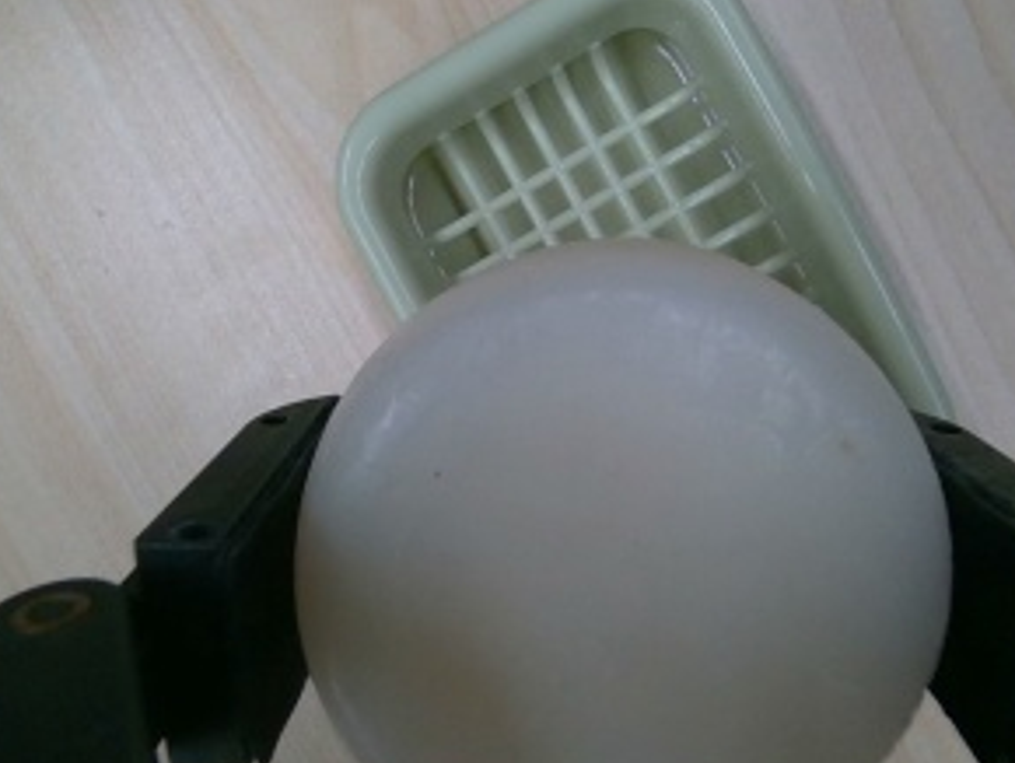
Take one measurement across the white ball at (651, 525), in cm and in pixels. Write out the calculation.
Actual span ≈ 6.3 cm
Opposite edges: (302, 525), (943, 525)
Apparent span = 943 − 302 = 641 px
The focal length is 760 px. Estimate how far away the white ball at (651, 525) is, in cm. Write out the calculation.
Distance = focal length × actual span ÷ apparent span = 760 × 6.3 ÷ 641 = 7.5 cm
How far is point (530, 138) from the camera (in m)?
0.158
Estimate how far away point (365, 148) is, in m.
0.145
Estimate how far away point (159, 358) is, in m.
0.187
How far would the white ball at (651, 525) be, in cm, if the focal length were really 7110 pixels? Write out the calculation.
Distance = focal length × actual span ÷ apparent span = 7110 × 6.3 ÷ 641 = 69.9 cm
